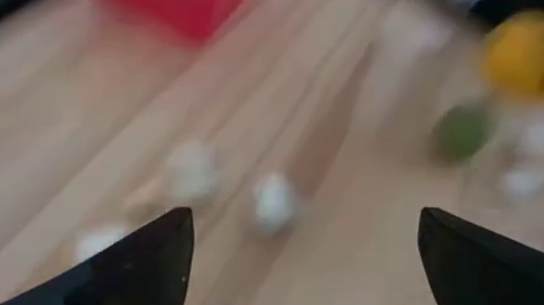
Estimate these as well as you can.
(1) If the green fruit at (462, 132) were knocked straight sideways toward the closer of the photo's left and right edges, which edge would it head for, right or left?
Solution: right
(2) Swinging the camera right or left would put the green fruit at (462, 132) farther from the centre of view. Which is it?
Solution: left
